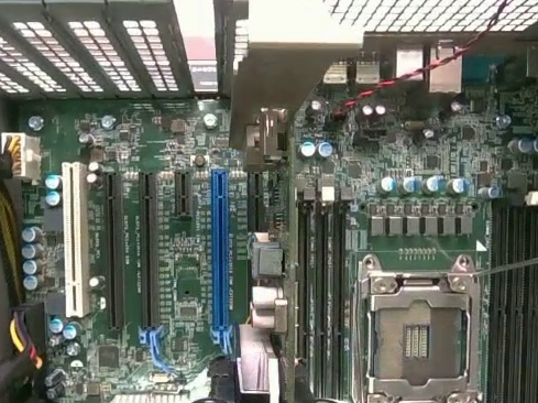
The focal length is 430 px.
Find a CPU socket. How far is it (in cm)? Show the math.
Position in the image: (415, 352)
Endpoints: (357, 339), (479, 340)
Apparent size = sqrt((479 - 357)^2 + (340 - 339)^2) = 122 px
Physical size ≈ 7.3 cm
Distance from the camera = focal length * physical size / apparent size = 430 * 7.3 / 122 = 25.7 cm
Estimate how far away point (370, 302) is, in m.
0.251
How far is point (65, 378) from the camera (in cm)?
25.5
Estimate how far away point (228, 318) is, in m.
0.252
